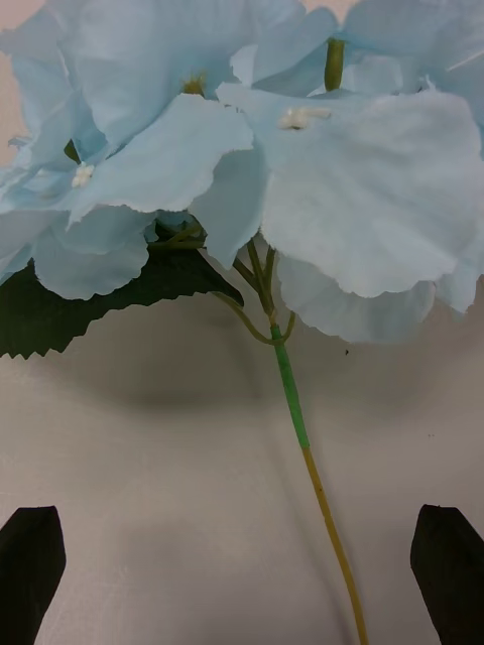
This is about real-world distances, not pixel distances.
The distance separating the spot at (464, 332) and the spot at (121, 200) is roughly 15.6 cm.
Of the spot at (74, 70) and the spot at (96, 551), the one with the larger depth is the spot at (96, 551).
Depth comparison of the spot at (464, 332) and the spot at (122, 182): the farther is the spot at (464, 332).
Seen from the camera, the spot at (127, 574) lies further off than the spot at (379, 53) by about 5.6 cm.
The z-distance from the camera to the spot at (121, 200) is 6.9 cm.
